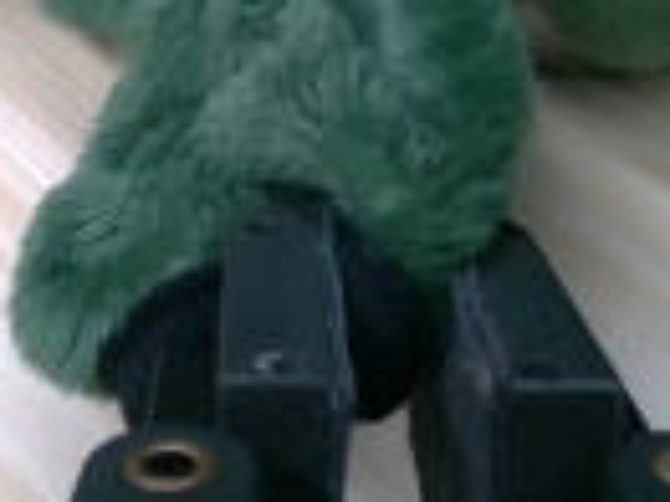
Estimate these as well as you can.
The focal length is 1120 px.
Operator: Between point [7, 2] and point [381, 125], how far is it? Give it in centimeters. Answer in a sentence.
Robot: Point [7, 2] lies at a distance from point [381, 125] of about 12.4 centimeters.
Operator: closest to cam between point [381, 125] and point [7, 2]? Answer in a sentence.
Robot: Between point [381, 125] and point [7, 2], the one that comes first in depth is point [381, 125].
Operator: the depth at point [355, 33]? Give it in centimeters. Answer in a sentence.
Robot: Judging by eye, point [355, 33] is 9.9 centimeters from the camera.
Operator: Depth reading at point [508, 325]? Give it in centimeters. Answer in a sentence.
Robot: Point [508, 325] is at a depth of 8.0 centimeters.
Operator: Looking at this photo, is point [549, 437] farther from the camera than point [12, 151]?
Robot: No
Operator: Compute the norm of the vector from point [12, 151] to point [355, 33]. Give it in centimeters. Answer in a sentence.
Robot: The vector from point [12, 151] to point [355, 33] has a length of 9.7 centimeters.
Operator: What distance is point [263, 468] from the camera at? Give it in centimeters. Answer in a sentence.
Robot: Point [263, 468] appears at a camera distance of 7.4 centimeters.
Operator: dist point [263, 468] to point [549, 437]? Give it in centimeters. Answer in a sentence.
Robot: The actual distance between point [263, 468] and point [549, 437] is close to 1.9 centimeters.
